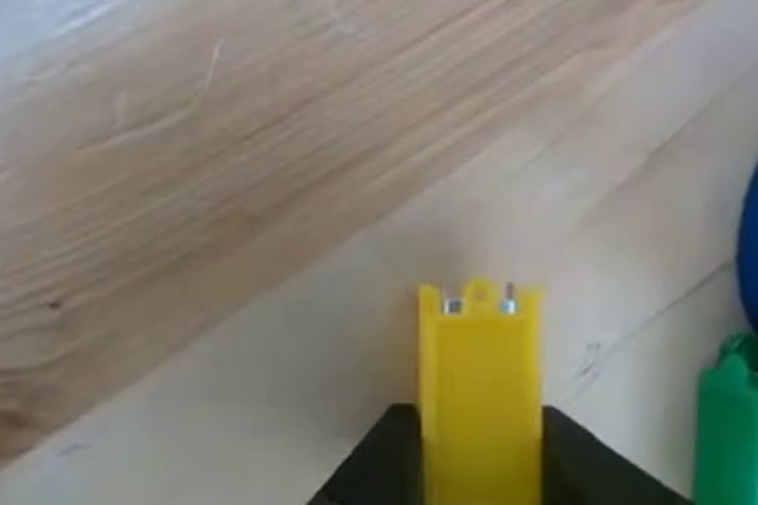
**In the tool frame, what's the up-or-down component of the offset to the small yellow clip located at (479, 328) from the tool axis?
(A) down by 0.8 inches
(B) up by 0.8 inches**
(B) up by 0.8 inches

